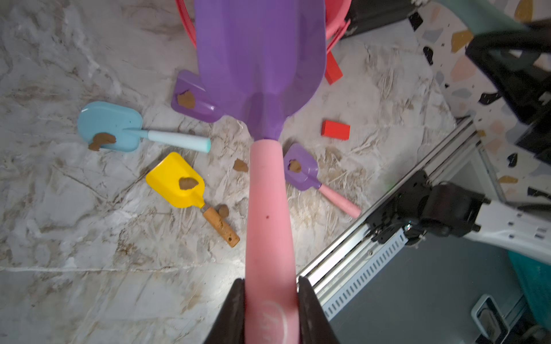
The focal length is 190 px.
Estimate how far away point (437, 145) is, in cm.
49.6
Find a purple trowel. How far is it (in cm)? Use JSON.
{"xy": [303, 179], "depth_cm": 40.4}
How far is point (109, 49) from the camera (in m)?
0.326
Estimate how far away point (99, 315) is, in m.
0.327
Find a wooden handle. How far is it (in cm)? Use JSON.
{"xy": [226, 232], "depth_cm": 34.7}
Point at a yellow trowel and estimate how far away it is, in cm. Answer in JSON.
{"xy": [169, 178], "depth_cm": 33.7}
